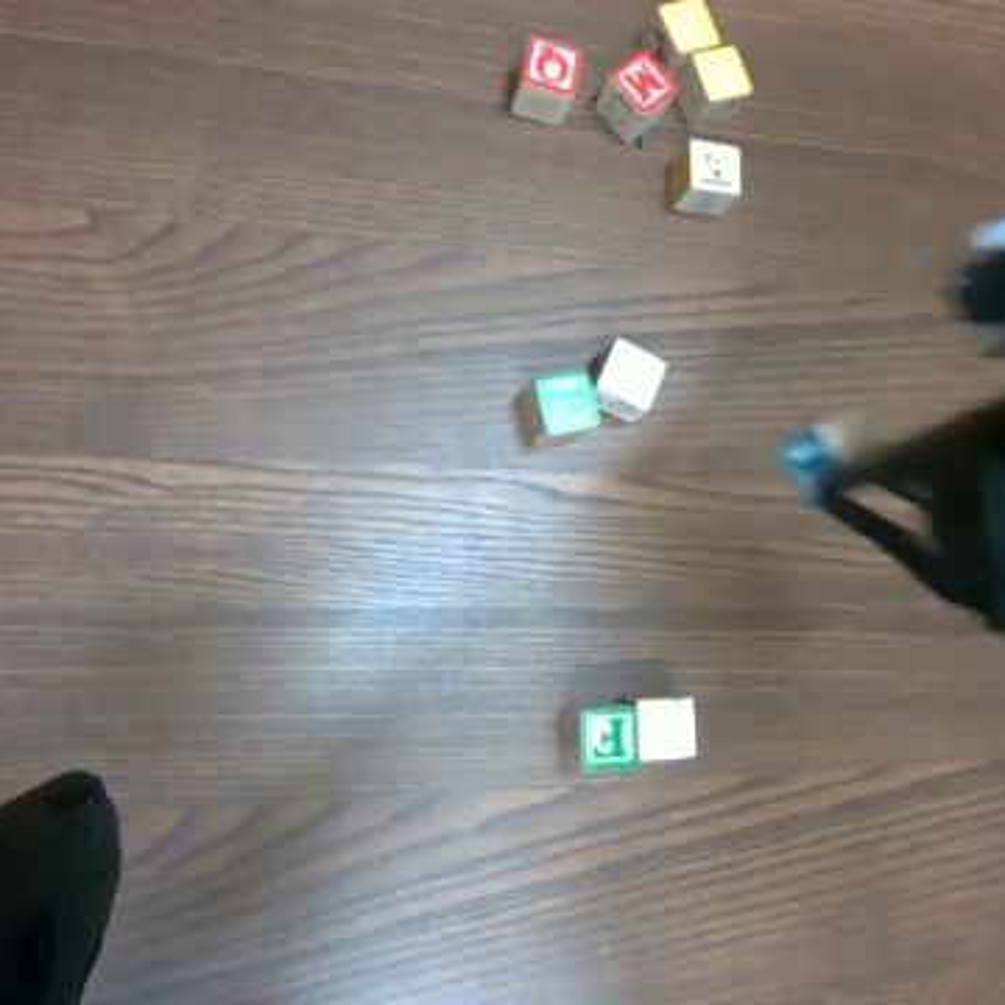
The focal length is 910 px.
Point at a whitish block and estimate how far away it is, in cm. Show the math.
Pixel: (707, 168)
Opposite edges: (706, 140), (706, 213)
Size in pixels = 213 − 140 = 73 px
Physical size ≈ 3.9 cm
Depth = focal length × physical size / size in pixels = 910 × 3.9 / 73 = 48.6 cm
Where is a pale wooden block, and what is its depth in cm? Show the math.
Pixel: (716, 73)
Opposite edges: (681, 96), (747, 74)
Size in pixels = √((747 − 681)² + (96 − 74)²) = 70 px
Physical size ≈ 3.9 cm
Depth = focal length × physical size / size in pixels = 910 × 3.9 / 70 = 50.7 cm
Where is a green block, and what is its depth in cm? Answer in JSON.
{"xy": [609, 724], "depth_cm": 44.6}
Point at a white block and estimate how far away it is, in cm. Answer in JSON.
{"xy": [665, 713], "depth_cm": 45.5}
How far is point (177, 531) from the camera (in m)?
0.428
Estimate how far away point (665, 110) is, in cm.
51.0
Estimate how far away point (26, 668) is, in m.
0.402
